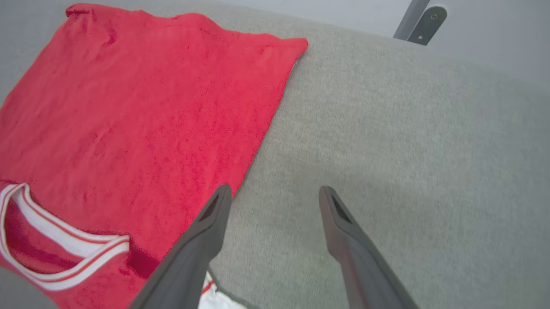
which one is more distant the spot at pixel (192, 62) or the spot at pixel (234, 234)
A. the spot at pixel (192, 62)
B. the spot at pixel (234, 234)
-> A
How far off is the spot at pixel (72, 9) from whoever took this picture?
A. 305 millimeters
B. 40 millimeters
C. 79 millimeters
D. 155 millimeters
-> A
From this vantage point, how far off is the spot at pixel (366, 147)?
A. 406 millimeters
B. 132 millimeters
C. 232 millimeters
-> C
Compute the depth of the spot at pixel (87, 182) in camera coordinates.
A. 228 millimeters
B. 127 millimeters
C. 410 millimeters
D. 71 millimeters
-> A
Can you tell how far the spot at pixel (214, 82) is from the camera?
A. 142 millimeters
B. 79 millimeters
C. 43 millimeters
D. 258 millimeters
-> D
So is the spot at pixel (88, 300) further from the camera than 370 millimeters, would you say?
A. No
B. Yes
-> A
